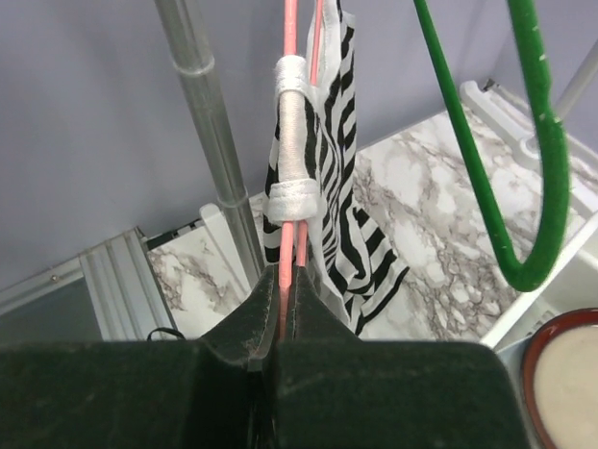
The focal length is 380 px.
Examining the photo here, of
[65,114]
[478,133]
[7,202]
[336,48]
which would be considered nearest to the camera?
[336,48]

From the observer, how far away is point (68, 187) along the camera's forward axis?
0.478 m

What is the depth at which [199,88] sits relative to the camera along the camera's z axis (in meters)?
0.207

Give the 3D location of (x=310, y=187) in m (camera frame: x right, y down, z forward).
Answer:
(0.004, -0.012, 0.127)

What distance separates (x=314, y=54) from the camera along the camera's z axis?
14.1 cm

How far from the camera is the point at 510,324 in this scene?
0.334 meters

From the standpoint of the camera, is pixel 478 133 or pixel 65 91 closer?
pixel 65 91

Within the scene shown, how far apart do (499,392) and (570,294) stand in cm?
53.7

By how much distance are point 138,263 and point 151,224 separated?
7.2 centimetres

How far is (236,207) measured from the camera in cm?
30.1

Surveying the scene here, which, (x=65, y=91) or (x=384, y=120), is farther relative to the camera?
(x=384, y=120)

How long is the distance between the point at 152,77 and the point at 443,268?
1.492 feet

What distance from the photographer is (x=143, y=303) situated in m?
0.529

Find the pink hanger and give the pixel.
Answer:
[286, 137]

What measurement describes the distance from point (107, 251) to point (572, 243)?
605 millimetres

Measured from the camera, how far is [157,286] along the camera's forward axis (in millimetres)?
544

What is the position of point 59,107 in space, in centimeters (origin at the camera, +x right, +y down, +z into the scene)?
(-25.5, -12.4, 39.9)

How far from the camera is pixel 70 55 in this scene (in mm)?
368
